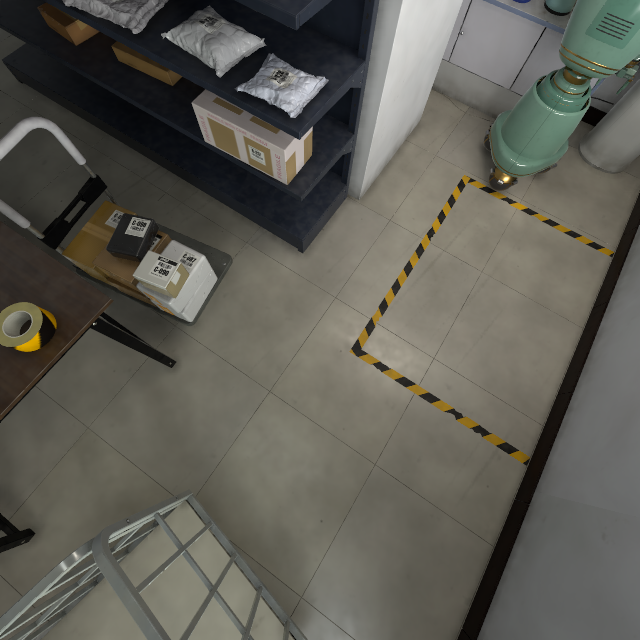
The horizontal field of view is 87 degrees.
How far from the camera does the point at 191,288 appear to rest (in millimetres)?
1566

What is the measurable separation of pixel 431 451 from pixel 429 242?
1220 millimetres

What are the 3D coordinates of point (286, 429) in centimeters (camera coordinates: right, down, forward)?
(-17.0, 55.6, 170.3)

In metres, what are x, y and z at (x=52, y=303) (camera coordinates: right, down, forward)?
(-0.877, -0.054, 1.099)

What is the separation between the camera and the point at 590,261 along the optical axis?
6.849 feet

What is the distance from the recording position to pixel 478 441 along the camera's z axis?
171.6cm

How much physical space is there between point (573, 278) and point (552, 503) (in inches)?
52.32

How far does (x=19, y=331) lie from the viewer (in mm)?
1064

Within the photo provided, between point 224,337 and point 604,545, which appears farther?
point 224,337

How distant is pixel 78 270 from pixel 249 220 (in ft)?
3.18

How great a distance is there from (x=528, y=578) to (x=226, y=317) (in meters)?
1.78

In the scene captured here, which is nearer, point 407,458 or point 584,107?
point 407,458

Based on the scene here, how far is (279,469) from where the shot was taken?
5.385 feet

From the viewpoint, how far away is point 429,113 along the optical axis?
96.41 inches

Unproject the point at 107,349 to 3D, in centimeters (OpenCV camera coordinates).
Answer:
(-114.3, 15.9, 180.4)

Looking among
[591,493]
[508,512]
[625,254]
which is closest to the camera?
[591,493]

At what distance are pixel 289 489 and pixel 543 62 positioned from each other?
2.85 metres

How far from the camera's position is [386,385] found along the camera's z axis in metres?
1.79

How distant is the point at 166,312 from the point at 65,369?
2.048ft

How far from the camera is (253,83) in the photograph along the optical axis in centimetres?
124.0

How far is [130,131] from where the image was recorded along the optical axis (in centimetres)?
210.6

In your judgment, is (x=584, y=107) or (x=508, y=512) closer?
(x=508, y=512)

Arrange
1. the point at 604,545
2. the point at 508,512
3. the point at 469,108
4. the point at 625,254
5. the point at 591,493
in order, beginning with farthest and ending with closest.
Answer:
the point at 469,108, the point at 625,254, the point at 508,512, the point at 591,493, the point at 604,545
